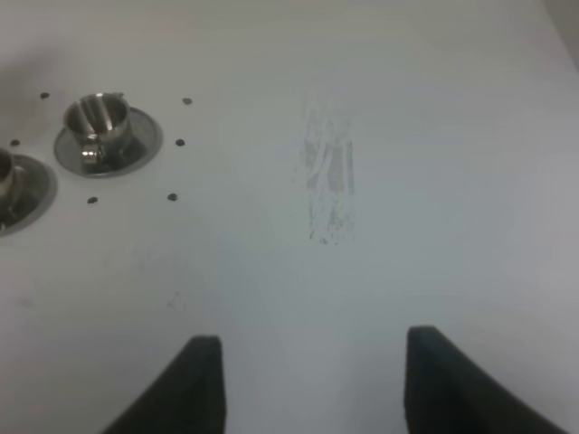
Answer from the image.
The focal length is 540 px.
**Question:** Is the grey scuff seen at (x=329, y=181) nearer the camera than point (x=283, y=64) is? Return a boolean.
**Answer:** True

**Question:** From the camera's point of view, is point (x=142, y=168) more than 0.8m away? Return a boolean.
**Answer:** False

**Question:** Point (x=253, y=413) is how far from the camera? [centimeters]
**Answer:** 33.5cm.

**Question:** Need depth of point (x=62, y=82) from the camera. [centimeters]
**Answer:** 55.7cm.

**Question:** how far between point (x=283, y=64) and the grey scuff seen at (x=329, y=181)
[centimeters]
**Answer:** 17.1cm.

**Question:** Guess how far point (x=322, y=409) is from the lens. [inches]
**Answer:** 13.2in.

